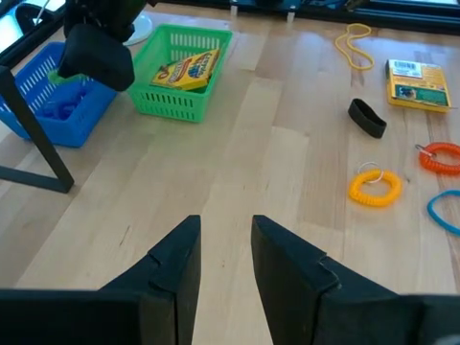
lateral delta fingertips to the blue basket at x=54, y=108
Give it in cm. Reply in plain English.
To be in line with the blue basket at x=54, y=108, the fingertips should slide 21 cm to the left.
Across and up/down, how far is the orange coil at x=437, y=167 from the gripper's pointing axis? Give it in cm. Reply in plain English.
The alignment correction needed for the orange coil at x=437, y=167 in gripper coordinates is 26 cm to the right and 5 cm down.
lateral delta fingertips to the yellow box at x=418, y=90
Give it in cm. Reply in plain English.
To be in line with the yellow box at x=418, y=90, the fingertips should slide 29 cm to the right.
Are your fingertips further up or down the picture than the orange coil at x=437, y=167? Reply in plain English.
The fingertips are further down in the picture.
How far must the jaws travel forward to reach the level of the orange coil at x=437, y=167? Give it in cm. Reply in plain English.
The axial distance from the jaws to the orange coil at x=437, y=167 is 23 cm.
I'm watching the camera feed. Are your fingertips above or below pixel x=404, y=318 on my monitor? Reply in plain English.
The fingertips appear above pixel x=404, y=318 in the frame.
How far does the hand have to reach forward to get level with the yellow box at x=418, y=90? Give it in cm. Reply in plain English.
The yellow box at x=418, y=90 lies ahead of the gripper tips, along the gripper axis, by 34 cm.
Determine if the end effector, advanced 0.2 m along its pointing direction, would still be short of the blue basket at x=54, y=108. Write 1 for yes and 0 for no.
1
